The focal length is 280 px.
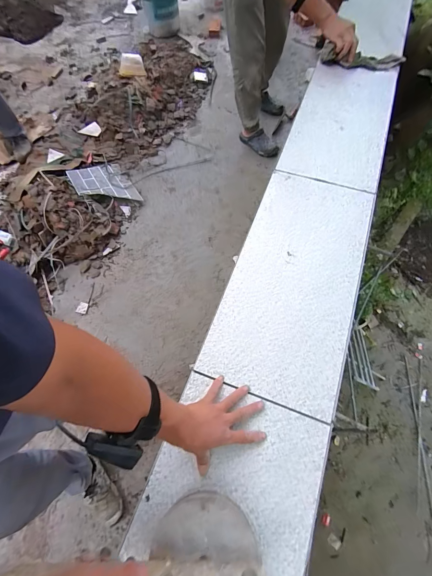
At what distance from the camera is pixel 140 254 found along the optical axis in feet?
4.457

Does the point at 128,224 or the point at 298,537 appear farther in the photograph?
the point at 128,224

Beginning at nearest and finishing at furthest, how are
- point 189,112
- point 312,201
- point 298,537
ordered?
point 298,537 → point 312,201 → point 189,112

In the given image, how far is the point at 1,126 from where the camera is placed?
5.404ft

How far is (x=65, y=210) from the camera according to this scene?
131.9 cm

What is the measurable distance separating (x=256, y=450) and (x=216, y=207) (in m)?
1.240

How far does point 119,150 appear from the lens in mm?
1660

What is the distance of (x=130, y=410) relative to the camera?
30.4 centimetres

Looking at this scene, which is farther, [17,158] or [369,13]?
[17,158]

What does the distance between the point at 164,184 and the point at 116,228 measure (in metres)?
0.381

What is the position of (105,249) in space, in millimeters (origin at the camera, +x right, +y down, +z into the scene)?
(-536, -186, 1349)

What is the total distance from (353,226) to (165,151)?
138.4 centimetres

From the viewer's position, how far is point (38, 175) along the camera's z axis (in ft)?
4.649

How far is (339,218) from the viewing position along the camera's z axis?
27.17 inches

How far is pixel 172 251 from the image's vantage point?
1.362m

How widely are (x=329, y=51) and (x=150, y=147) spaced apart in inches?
43.17

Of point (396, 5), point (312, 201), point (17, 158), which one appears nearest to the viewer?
point (312, 201)

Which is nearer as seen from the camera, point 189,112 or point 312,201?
point 312,201

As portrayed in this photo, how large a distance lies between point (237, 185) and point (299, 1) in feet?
2.512

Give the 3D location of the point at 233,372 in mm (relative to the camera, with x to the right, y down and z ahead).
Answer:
(34, 168, 552)

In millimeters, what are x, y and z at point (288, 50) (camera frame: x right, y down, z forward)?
(563, -1842, 2146)

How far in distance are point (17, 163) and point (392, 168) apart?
8.458 ft

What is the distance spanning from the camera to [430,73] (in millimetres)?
1800
